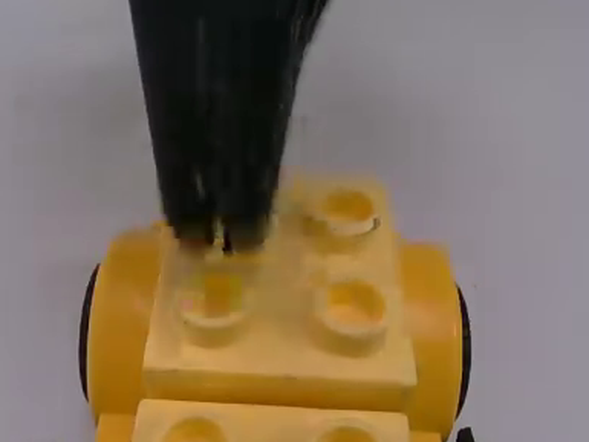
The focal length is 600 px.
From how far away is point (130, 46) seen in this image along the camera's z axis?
0.20 m

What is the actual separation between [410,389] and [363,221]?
24mm

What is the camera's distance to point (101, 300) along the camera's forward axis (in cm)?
8.7

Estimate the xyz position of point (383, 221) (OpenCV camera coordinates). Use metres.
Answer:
(0.012, 0.000, 0.086)

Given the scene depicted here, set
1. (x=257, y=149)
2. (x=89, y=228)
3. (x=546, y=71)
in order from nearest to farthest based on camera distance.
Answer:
(x=257, y=149) → (x=89, y=228) → (x=546, y=71)

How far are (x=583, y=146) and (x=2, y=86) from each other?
0.17 metres

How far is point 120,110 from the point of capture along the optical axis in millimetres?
172

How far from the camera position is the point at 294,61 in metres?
0.06

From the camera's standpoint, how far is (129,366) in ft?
0.28

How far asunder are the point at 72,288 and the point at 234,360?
71mm

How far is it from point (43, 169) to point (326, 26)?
107mm

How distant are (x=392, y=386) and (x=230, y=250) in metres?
0.03

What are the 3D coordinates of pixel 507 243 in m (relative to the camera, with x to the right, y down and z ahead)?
(0.050, 0.006, 0.145)

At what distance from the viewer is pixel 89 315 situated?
8.9 centimetres

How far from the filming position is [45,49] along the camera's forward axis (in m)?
0.19

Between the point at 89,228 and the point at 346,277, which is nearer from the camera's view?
the point at 346,277

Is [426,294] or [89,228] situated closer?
[426,294]

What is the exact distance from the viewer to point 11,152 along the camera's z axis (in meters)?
0.16

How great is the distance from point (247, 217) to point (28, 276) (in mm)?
84

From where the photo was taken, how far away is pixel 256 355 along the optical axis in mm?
72

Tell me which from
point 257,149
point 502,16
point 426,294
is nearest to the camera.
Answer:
point 257,149

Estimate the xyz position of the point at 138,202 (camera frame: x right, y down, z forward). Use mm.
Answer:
(-39, -5, 147)

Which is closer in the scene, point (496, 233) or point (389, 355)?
point (389, 355)
